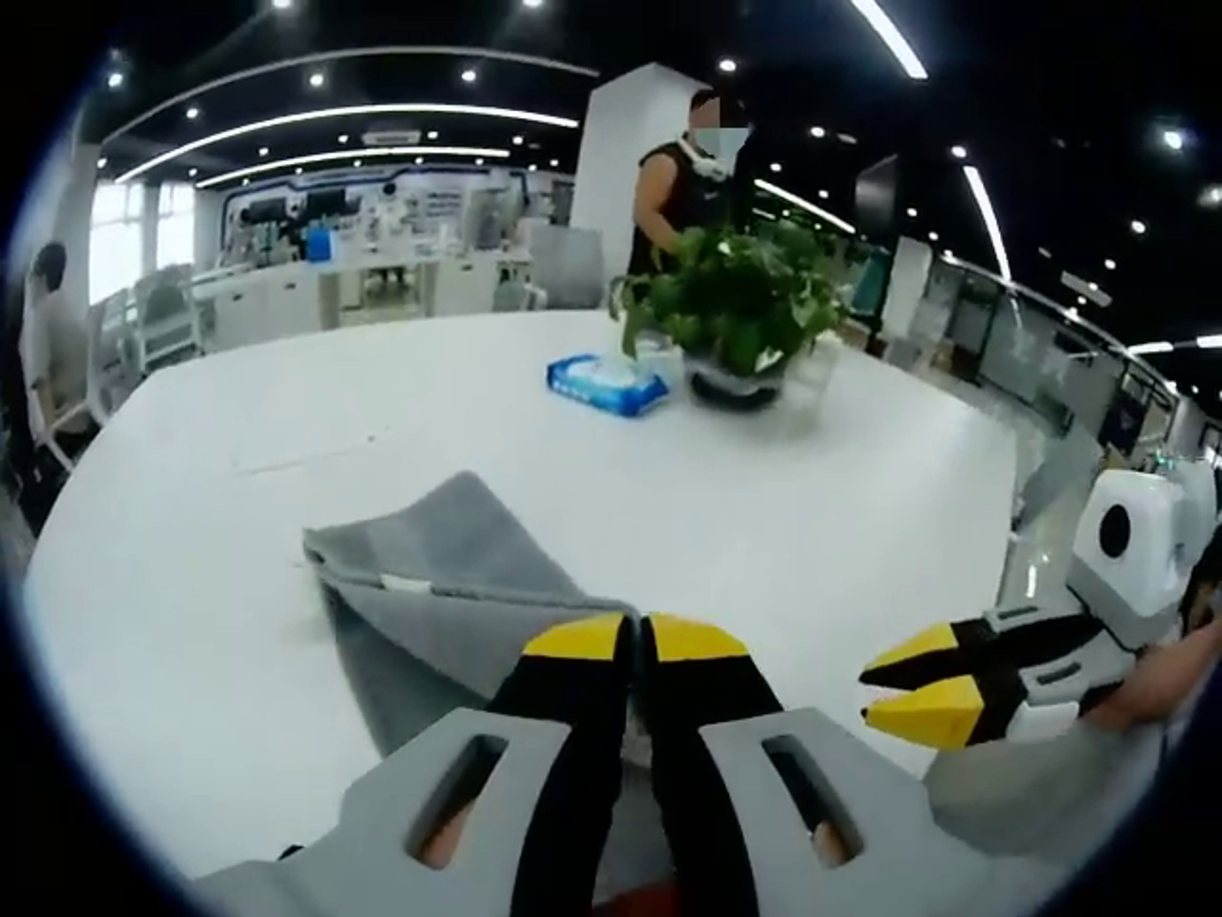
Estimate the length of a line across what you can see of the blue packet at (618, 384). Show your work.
Actual span: about 18.2 cm
Endpoints: (552, 363), (661, 399)
Span in pixels = sqrt((661 - 552)^2 + (399 - 363)^2) = 115 px
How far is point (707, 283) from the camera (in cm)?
56.8
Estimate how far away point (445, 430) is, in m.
0.471
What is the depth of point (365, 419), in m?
0.464
